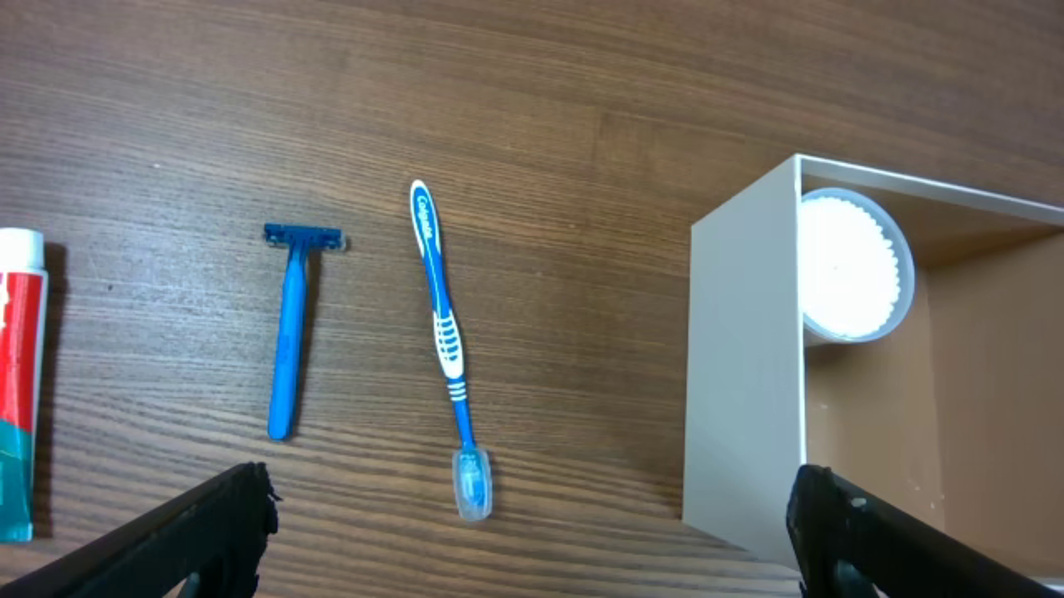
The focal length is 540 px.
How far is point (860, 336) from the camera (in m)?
0.265
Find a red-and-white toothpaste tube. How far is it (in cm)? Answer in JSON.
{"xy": [24, 276], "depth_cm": 25.2}
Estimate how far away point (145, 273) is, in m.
0.279
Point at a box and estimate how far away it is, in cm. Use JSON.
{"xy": [921, 409], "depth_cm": 35.7}
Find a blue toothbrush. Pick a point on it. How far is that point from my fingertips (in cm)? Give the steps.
Where the fingertips would meet: at (527, 492), depth ≈ 9.5 cm
Blue toothbrush: at (471, 464), depth ≈ 27.6 cm
Forward = object depth - fingertip depth = 27.6 - 9.5 = 18.1 cm
Right of the fingertips ≈ -3.0 cm
Down from the fingertips ≈ 5.0 cm
Distance = √(forward² + right² + down²) = √(18.1² + (-3.0)² + 5.0²) = 19.0 cm
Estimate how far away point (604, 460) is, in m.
0.308
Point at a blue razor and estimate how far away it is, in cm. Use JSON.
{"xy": [308, 240], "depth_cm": 28.9}
